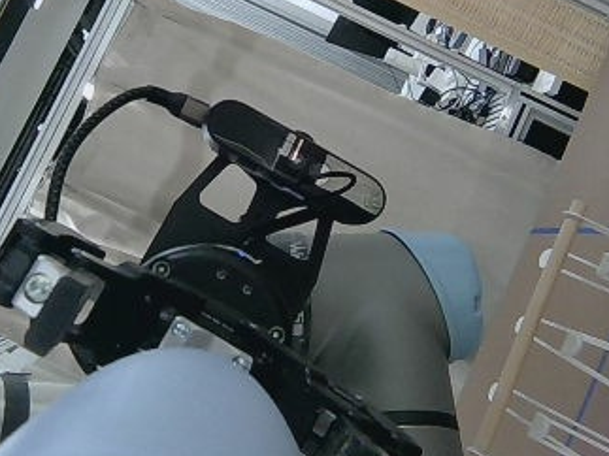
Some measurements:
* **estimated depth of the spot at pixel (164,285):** 30.8 centimeters
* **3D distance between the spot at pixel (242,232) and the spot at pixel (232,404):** 22.2 centimeters
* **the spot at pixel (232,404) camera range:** 17.8 centimeters
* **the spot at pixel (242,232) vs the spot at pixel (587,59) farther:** the spot at pixel (587,59)
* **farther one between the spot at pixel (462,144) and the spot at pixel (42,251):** the spot at pixel (462,144)
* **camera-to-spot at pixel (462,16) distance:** 189.8 centimeters
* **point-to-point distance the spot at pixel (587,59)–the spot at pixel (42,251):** 180.6 centimeters
